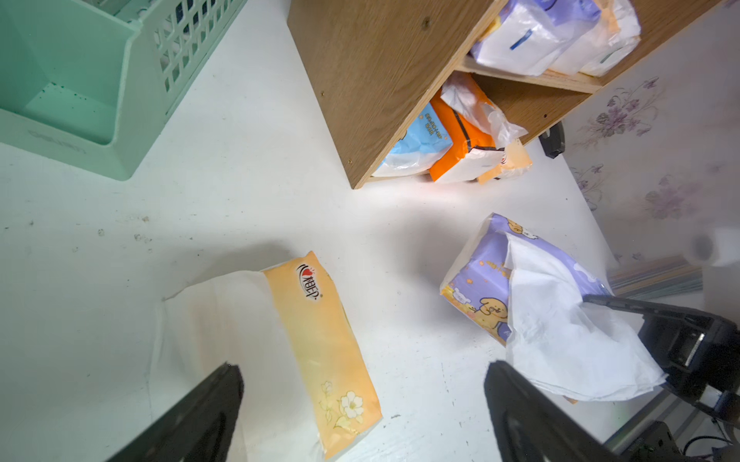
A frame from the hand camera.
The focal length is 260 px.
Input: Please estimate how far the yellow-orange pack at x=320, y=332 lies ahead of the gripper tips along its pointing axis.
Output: 7.3cm.
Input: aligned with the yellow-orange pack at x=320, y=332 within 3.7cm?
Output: no
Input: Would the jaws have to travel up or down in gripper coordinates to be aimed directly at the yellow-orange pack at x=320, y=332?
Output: Down.
